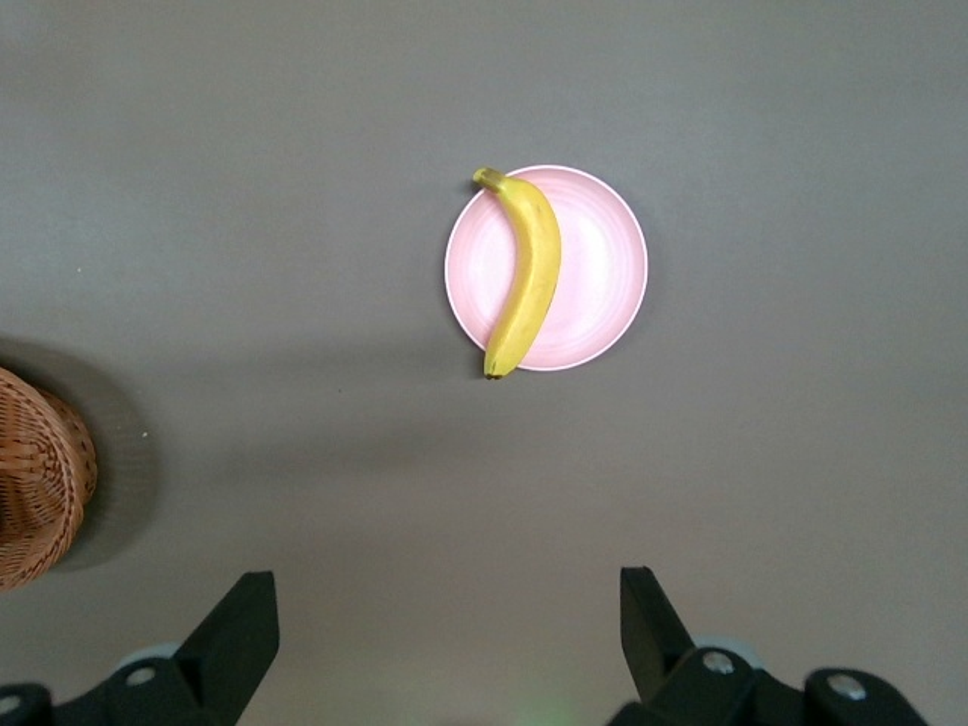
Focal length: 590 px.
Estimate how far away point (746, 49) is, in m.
0.56
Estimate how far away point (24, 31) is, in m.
0.55
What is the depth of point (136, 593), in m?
0.65
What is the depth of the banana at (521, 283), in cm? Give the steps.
True span: about 16.3 cm
Edges: (515, 177), (525, 354)
Span in pixels = sqrt((525 - 515)^2 + (354 - 177)^2) = 177 px
Depth = focal length * true span / span in pixels = 590 * 16.3 / 177 = 54.3 cm
